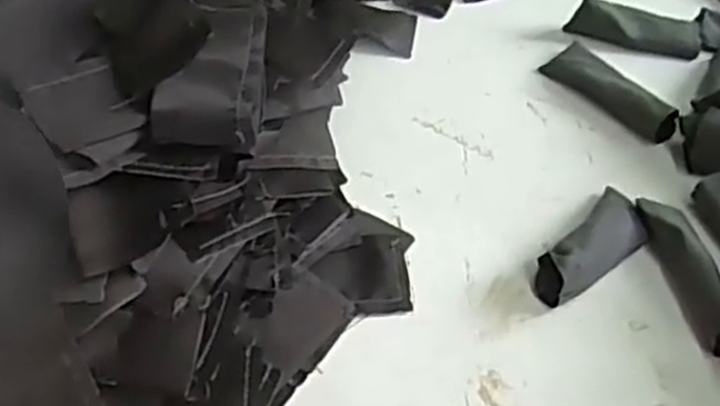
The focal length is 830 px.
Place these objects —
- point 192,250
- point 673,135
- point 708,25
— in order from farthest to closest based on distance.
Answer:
point 708,25 > point 673,135 > point 192,250

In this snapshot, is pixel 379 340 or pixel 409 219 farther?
pixel 409 219

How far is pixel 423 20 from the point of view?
0.680 meters

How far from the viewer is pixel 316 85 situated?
19.92 inches

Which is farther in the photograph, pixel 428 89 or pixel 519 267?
pixel 428 89

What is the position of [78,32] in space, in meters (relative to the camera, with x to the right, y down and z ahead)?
(-0.155, -0.094, 0.453)

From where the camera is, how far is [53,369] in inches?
15.60

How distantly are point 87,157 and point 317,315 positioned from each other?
159mm

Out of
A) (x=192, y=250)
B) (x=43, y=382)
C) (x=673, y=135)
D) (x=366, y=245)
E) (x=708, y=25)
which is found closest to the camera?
(x=43, y=382)

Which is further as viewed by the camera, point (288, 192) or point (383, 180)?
point (383, 180)

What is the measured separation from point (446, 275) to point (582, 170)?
0.137 metres

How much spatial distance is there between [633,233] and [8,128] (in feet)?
1.224

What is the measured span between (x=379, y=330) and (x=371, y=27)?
26.5cm

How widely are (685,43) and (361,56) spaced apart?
259 millimetres

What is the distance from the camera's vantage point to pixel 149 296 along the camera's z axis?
1.400 feet

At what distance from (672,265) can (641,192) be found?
62 millimetres

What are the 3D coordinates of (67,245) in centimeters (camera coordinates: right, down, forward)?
(-14.0, 2.0, 40.0)

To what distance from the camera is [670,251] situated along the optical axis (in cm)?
51.9

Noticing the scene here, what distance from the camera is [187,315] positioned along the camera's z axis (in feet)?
1.412

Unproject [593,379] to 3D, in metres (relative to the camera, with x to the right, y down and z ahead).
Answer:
(0.133, 0.100, 0.479)

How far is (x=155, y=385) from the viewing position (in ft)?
1.346

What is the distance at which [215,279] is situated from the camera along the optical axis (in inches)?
17.39

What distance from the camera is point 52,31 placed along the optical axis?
1.465ft
